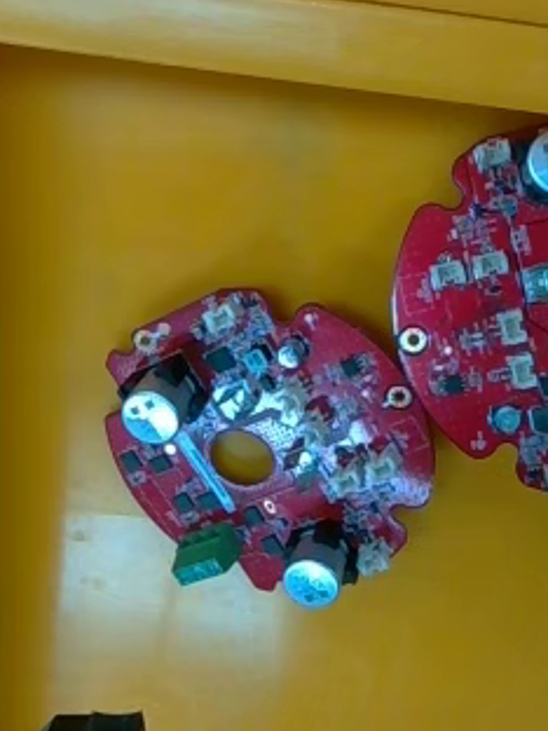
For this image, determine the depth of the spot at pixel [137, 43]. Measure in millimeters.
164 millimeters.

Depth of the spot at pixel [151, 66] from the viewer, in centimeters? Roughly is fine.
23 centimeters.

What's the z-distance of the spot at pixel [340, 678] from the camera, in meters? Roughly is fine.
0.30 meters.

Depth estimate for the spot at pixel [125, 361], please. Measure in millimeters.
256 millimeters.

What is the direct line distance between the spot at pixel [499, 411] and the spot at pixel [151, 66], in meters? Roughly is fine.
0.12 meters.

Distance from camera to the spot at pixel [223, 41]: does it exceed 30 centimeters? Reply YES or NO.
NO.

